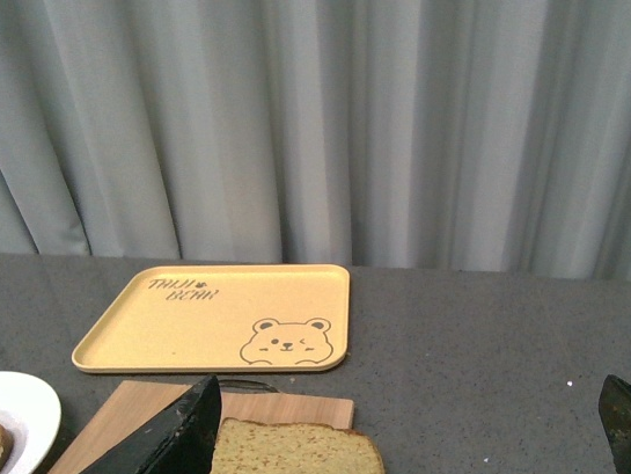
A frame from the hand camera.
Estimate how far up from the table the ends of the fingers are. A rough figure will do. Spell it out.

Twenty-seven centimetres

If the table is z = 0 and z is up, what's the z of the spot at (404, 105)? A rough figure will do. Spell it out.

Twenty-four centimetres

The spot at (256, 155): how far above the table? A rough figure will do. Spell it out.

Seventeen centimetres

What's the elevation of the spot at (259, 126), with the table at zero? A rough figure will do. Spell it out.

Twenty-one centimetres

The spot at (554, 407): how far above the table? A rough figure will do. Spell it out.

Zero centimetres

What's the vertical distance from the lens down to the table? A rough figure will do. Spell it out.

Thirty-four centimetres

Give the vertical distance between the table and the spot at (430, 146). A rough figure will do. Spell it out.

Eighteen centimetres

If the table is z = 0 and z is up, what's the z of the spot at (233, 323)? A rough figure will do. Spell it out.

Zero centimetres

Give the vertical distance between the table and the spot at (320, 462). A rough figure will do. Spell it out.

Three centimetres

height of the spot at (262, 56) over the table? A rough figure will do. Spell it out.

Thirty centimetres

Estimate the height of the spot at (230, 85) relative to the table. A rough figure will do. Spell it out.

Twenty-seven centimetres

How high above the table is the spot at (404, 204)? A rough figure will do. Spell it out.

Ten centimetres

